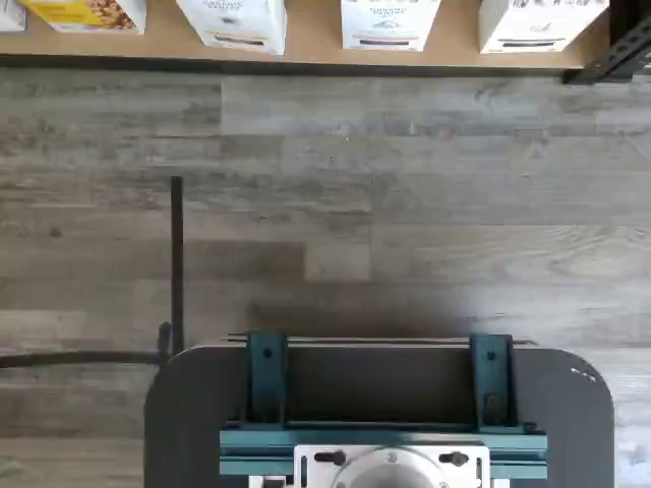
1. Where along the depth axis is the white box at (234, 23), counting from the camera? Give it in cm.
81.8 centimetres
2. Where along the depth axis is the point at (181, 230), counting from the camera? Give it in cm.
99.6 centimetres
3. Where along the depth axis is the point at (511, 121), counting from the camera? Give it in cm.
99.0 centimetres
